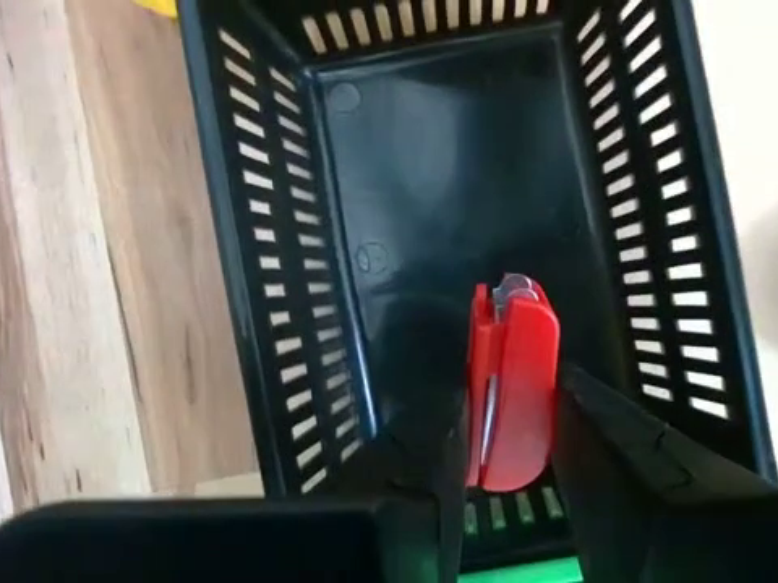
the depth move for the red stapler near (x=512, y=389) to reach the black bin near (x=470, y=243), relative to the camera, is farther
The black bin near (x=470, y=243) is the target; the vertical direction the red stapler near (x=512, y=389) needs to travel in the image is up.
